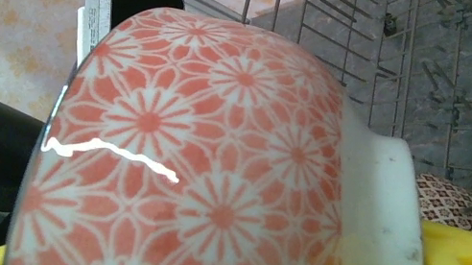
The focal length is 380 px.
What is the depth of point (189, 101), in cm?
6.5
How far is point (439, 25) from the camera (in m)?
0.47
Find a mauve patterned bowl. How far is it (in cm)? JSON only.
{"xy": [207, 184], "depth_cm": 5.8}
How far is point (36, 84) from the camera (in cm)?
70.5
